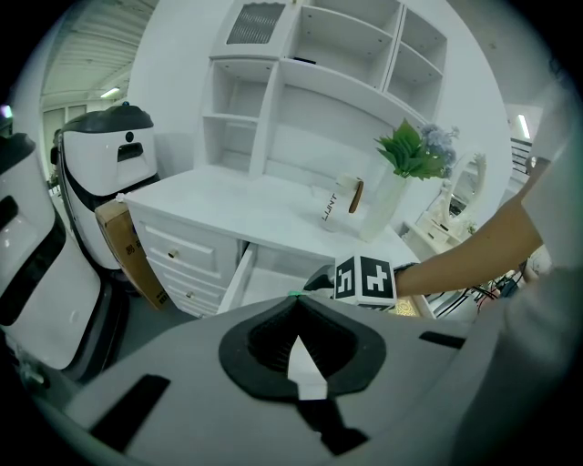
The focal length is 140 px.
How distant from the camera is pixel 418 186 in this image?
29.73 inches

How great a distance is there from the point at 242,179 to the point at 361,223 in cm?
52.7

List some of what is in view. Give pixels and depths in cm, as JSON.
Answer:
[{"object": "drawer", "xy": [264, 278], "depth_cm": 34.5}]

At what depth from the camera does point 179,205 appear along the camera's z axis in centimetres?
28.8

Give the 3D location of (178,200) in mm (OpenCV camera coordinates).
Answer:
(-310, -83, 301)

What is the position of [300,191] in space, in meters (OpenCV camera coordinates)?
(0.030, -0.189, 0.633)

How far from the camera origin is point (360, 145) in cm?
65.9

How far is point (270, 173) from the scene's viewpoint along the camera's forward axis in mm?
757

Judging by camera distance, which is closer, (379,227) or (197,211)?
(197,211)

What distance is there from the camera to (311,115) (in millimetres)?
595

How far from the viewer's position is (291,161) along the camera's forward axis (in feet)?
2.408

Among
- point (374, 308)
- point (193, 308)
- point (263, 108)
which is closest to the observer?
point (374, 308)

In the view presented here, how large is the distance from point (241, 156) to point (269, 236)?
0.663 meters

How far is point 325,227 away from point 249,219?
0.202 metres

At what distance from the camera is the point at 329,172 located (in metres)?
0.755

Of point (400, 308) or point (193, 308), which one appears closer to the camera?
point (400, 308)

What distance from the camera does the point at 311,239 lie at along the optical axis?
0.321 meters

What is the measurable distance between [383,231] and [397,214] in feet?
1.803
